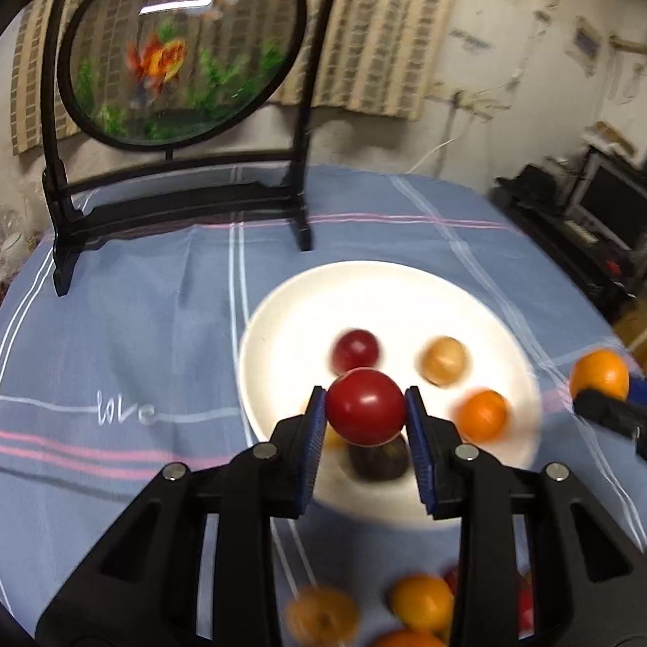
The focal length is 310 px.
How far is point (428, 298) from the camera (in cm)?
31.9
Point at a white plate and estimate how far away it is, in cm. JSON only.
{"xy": [407, 306], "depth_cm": 31.5}
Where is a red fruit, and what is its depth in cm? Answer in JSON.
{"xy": [365, 407], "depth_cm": 10.5}
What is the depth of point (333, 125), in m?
0.886
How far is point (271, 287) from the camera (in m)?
0.317
